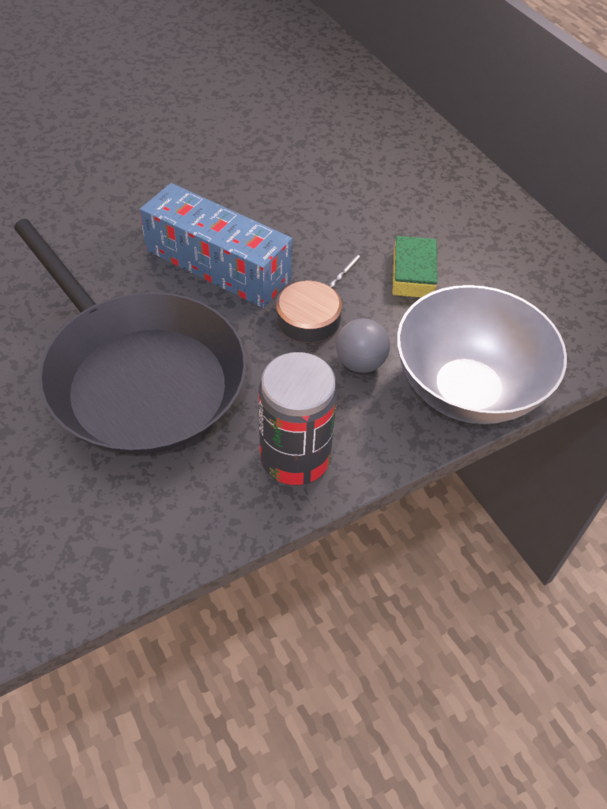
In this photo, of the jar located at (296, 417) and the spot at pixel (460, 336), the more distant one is the spot at pixel (460, 336).
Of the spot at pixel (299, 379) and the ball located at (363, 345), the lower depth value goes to the spot at pixel (299, 379).
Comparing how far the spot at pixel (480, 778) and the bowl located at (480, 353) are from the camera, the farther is the spot at pixel (480, 778).
